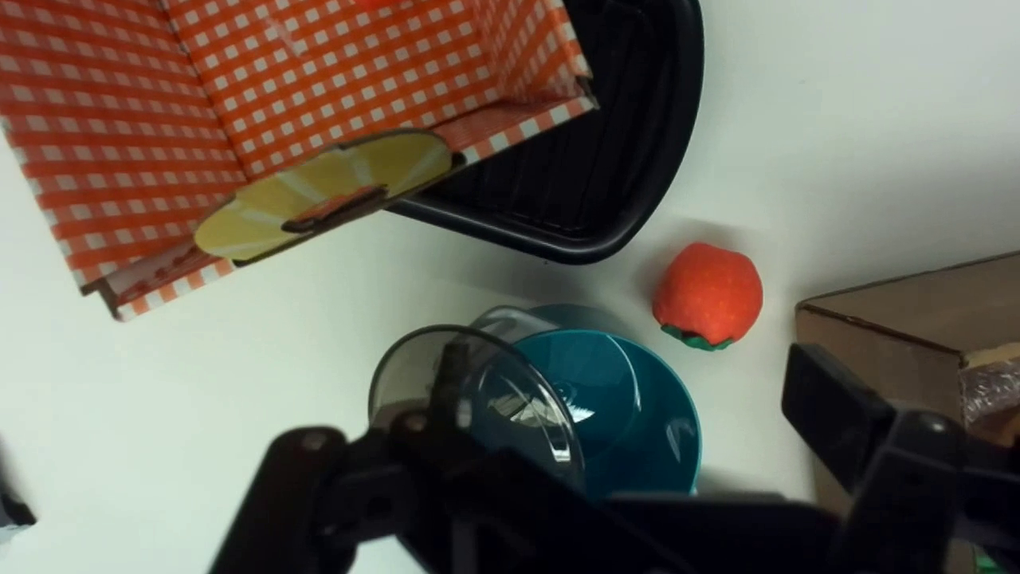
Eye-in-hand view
- Let's figure out how wide the red round toy is. Round it.
- 5 cm
- Which would the camera see as farther away: the lid or the black ridged tray?
[A] the lid
[B] the black ridged tray
- B
- For this photo, is the teal pot or the red checkered box at (342, 96) closer to the camera?
[A] the teal pot
[B] the red checkered box
- B
